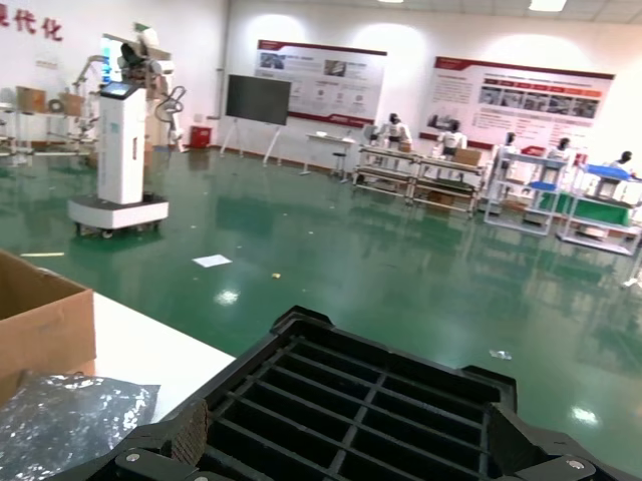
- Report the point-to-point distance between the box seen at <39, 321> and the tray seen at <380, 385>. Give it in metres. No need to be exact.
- 0.5 meters.
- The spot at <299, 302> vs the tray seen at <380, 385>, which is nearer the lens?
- The tray seen at <380, 385>.
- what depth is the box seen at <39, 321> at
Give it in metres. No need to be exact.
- 0.5 meters.
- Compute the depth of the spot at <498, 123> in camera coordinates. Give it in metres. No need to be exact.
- 6.5 meters.
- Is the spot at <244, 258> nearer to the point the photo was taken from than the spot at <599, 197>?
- Yes.
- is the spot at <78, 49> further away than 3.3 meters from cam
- Yes.
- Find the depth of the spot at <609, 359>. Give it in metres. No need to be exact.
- 2.6 meters.
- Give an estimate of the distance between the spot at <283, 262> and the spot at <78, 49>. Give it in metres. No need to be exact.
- 5.3 meters.
